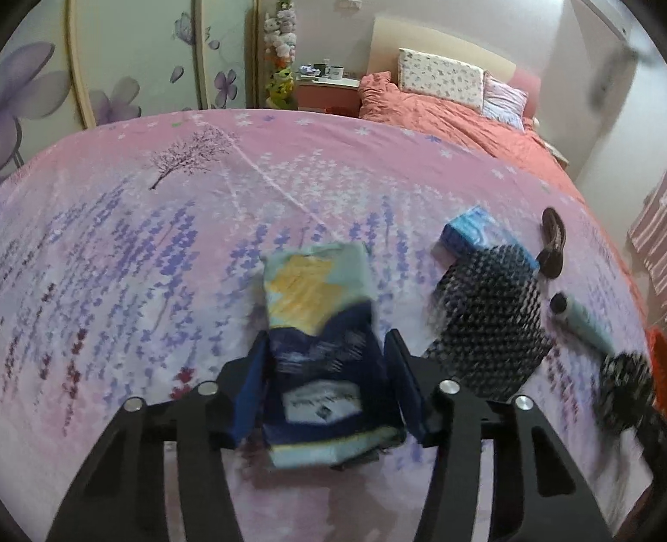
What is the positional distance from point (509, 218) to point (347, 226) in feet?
0.589

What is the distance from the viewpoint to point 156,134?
0.277 meters

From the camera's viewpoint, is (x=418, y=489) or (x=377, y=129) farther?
(x=377, y=129)

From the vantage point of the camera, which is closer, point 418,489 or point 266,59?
point 418,489

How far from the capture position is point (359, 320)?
0.110m

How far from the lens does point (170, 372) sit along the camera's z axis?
0.362 feet

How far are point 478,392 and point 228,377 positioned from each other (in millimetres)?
118

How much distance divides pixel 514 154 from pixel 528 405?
1.609 metres

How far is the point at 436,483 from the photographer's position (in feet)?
0.141

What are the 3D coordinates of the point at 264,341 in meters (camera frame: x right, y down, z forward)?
(-0.029, 0.029, 0.107)

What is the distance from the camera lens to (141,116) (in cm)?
73.6

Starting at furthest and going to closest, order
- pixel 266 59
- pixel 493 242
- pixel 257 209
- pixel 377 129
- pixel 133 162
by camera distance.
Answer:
1. pixel 266 59
2. pixel 377 129
3. pixel 133 162
4. pixel 257 209
5. pixel 493 242

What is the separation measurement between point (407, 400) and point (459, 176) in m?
0.265

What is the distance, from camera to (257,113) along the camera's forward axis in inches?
12.54

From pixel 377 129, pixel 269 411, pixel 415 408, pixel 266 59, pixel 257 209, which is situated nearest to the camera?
pixel 415 408

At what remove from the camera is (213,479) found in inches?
1.63

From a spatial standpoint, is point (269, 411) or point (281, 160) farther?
point (281, 160)

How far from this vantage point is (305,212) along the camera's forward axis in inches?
7.55

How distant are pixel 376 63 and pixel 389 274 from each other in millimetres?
2078

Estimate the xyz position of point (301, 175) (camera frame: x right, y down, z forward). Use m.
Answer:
(-0.028, -0.084, 0.223)

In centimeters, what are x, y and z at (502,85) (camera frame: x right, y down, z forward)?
(136.5, -149.7, 140.7)

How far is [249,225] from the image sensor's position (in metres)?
0.179

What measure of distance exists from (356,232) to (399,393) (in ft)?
0.393
